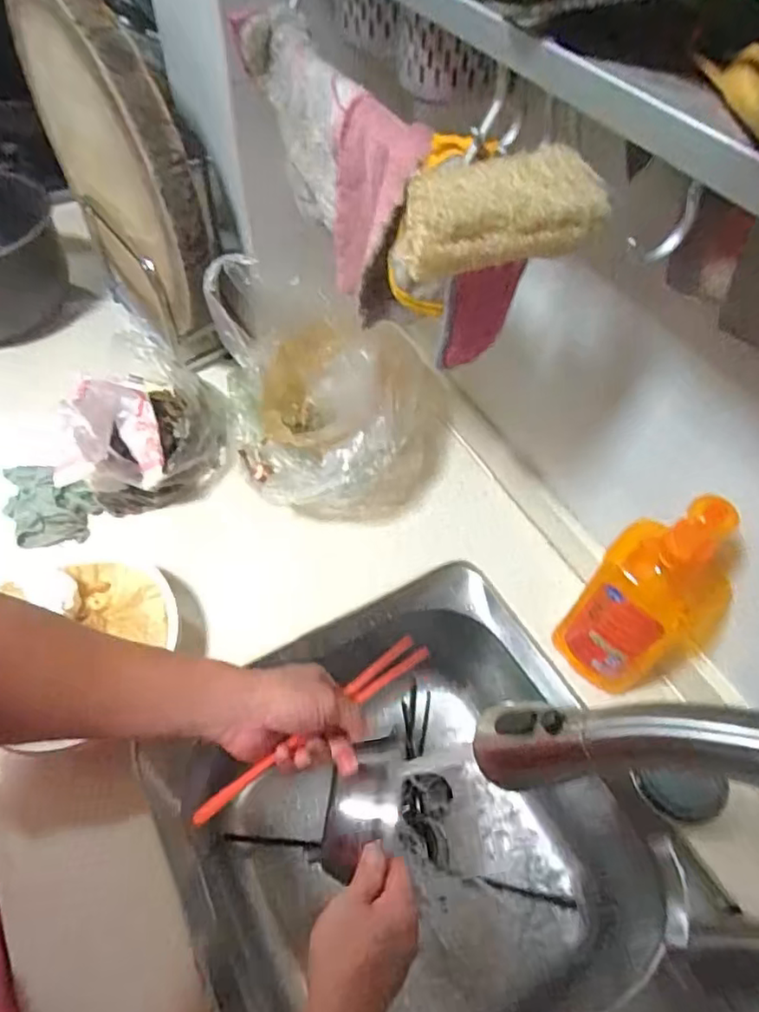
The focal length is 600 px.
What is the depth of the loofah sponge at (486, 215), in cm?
32.7
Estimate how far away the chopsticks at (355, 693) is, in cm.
51.3
